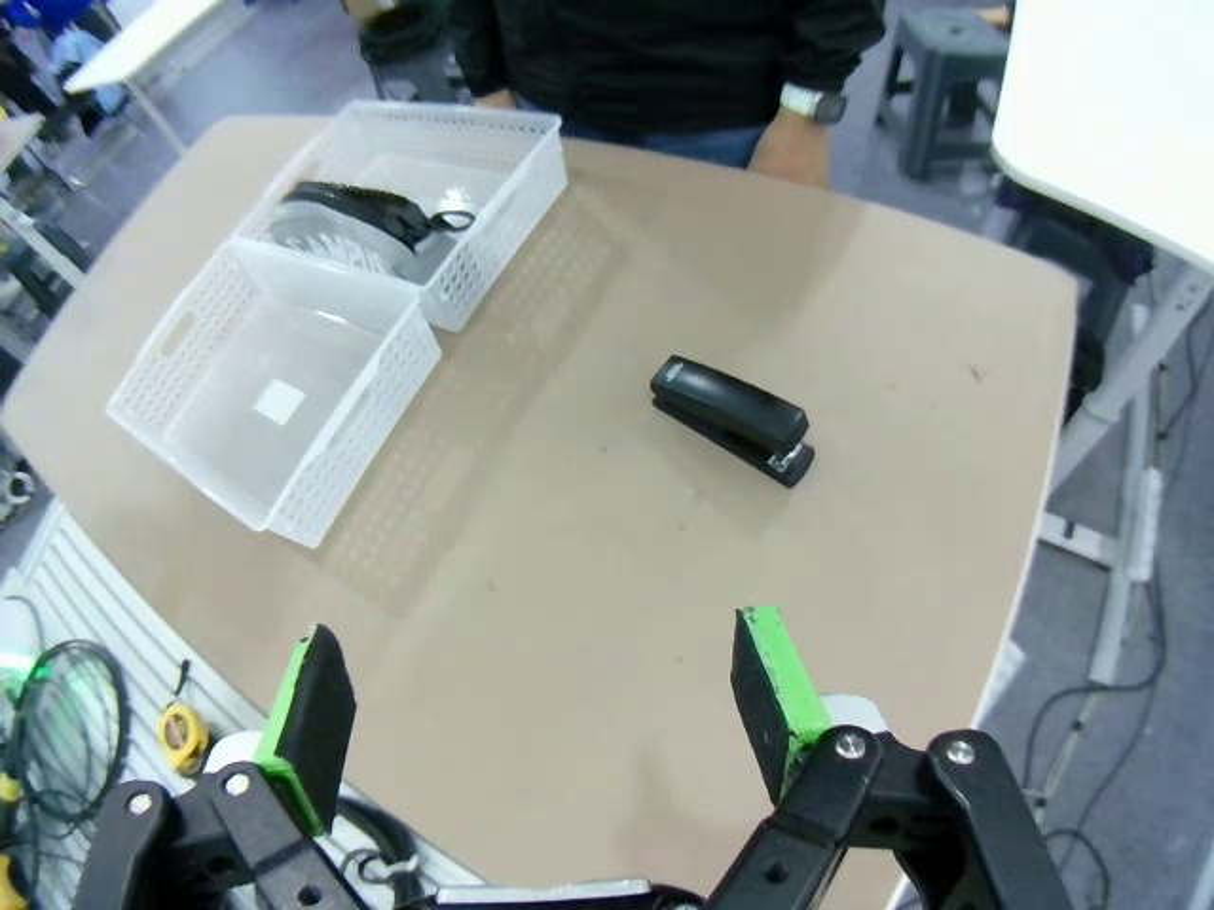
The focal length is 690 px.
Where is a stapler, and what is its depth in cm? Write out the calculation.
Location: (733, 419)
Endpoints: (661, 367), (813, 459)
Apparent size = √((813 − 661)² + (459 − 367)²) = 178 px
Real size ≈ 11.9 cm
Distance = focal length × real size ÷ apparent size = 690 × 11.9 ÷ 178 = 46.1 cm
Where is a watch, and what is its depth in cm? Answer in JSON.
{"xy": [805, 110], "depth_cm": 57.9}
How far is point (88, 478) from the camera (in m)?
0.606
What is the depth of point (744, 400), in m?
0.425
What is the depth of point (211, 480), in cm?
50.8
